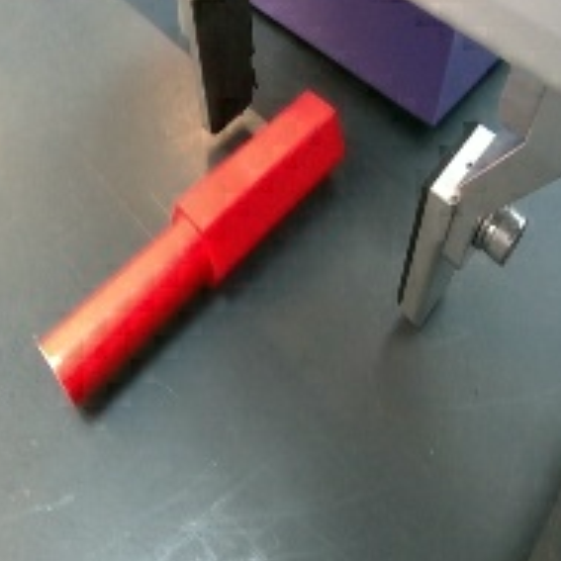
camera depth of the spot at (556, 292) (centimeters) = 13.9
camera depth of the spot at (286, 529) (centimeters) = 10.8
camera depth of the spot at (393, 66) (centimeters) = 16.6
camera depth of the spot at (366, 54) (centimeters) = 17.3
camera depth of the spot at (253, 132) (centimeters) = 17.4
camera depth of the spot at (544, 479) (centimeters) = 11.2
